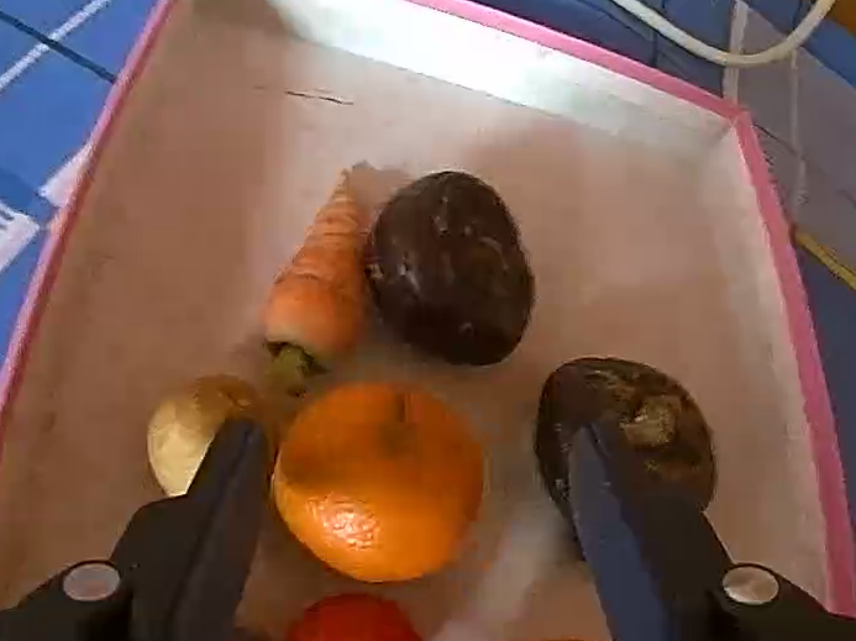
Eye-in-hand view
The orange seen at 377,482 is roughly 3.7 centimetres across.
